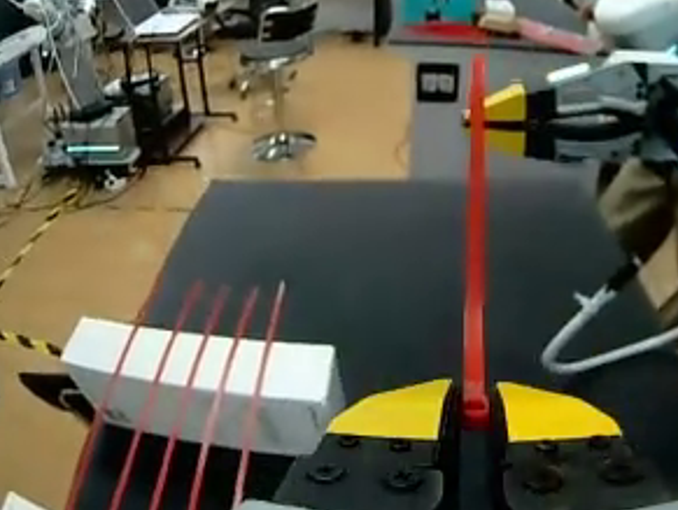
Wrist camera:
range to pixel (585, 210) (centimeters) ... 75
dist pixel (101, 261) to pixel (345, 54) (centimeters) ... 301
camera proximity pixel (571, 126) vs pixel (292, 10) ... pixel (571, 126)
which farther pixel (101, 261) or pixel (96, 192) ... pixel (96, 192)
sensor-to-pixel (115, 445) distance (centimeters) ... 48
